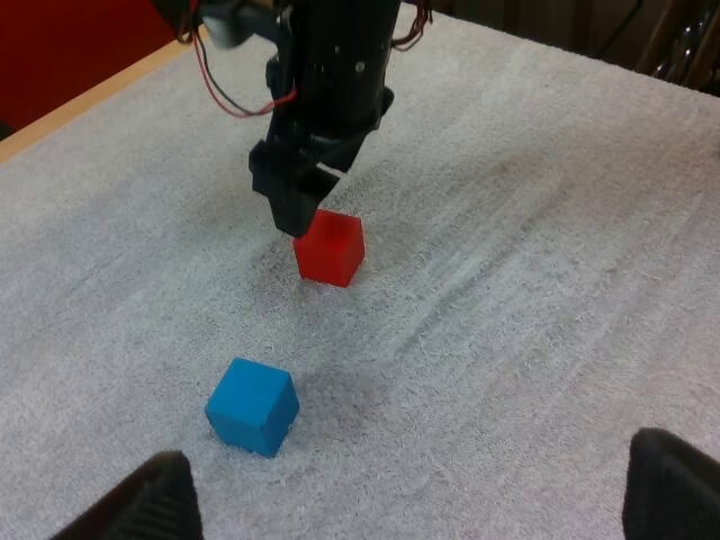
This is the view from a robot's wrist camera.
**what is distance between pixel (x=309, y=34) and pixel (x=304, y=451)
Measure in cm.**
24.9 centimeters

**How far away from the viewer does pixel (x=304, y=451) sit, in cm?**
43.3 centimeters

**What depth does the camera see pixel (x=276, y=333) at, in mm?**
498 millimeters

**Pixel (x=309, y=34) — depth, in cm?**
37.4 centimeters

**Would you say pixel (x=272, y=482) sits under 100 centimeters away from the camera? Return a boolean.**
True

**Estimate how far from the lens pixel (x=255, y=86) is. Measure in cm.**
72.3 centimeters

